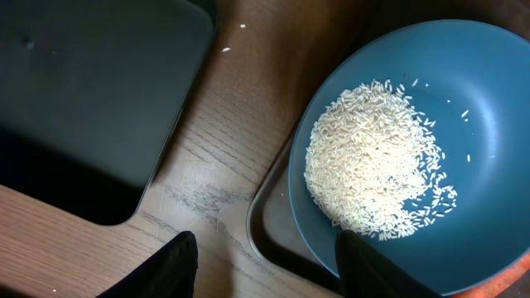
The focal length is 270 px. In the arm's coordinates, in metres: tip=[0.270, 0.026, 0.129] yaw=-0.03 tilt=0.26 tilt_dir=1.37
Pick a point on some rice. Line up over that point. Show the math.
Rice: at (365, 175)
Going straight down, the gripper lands at: (258, 157)
Error right in the image ~ 0.089 m
Error up in the image ~ -0.012 m
Image right, in the arm's axes = (cos(yaw), sin(yaw)) = (cos(-0.03), sin(-0.03)) = (1.000, -0.030)
Image up, in the arm's axes = (-sin(yaw), cos(yaw)) = (0.030, 1.000)
Move = error right * image right + error up * image up = 0.089 * (1.000, -0.030) + (-0.012) * (0.030, 1.000) = (0.089, -0.015) m
Goal = tip + move = (0.270, 0.026) + (0.089, -0.015) = (0.359, 0.011) m
Distance to move = sqrt(0.089**2 + (-0.015)**2) = 0.090 m
Lined up to begin with (within 0.02 m)? 0.090 >= 0.02, so no
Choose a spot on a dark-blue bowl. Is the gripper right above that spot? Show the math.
Dark-blue bowl: at (464, 56)
Going straight down, the gripper lands at: (258, 157)
Error right in the image ~ 0.149 m
Error up in the image ~ 0.081 m
Image right, in the arm's axes = (cos(yaw), sin(yaw)) = (cos(-0.03), sin(-0.03)) = (1.000, -0.030)
Image up, in the arm's axes = (-sin(yaw), cos(yaw)) = (0.030, 1.000)
Move = error right * image right + error up * image up = 0.149 * (1.000, -0.030) + 0.081 * (0.030, 1.000) = (0.151, 0.077) m
Goal = tip + move = (0.270, 0.026) + (0.151, 0.077) = (0.421, 0.103) m
Distance to move = sqrt(0.151**2 + 0.077**2) = 0.169 m
Lined up (within 0.02 m)? 0.169 >= 0.02, so no
